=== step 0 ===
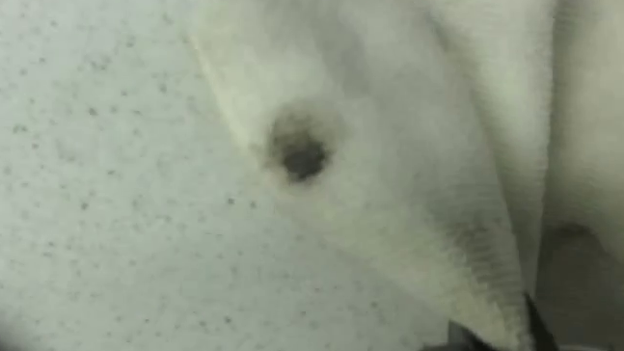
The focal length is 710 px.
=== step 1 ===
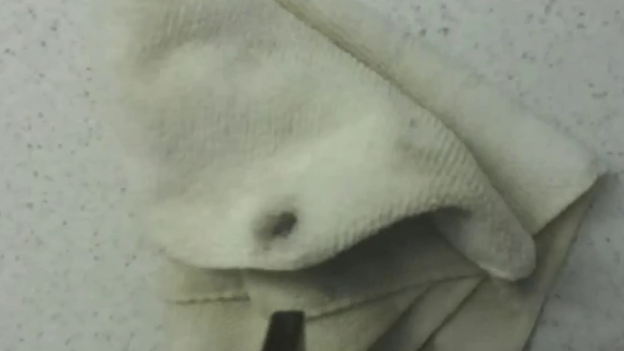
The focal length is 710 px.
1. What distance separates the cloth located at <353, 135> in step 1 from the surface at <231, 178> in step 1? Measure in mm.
37
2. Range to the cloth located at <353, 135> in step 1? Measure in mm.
193
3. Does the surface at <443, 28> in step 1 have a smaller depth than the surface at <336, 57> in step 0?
no
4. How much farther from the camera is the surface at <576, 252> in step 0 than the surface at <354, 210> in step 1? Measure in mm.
29
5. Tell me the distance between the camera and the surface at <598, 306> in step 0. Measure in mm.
208
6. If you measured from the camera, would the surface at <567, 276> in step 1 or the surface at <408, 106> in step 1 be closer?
surface at <408, 106> in step 1
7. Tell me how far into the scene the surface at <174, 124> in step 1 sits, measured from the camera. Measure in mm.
202
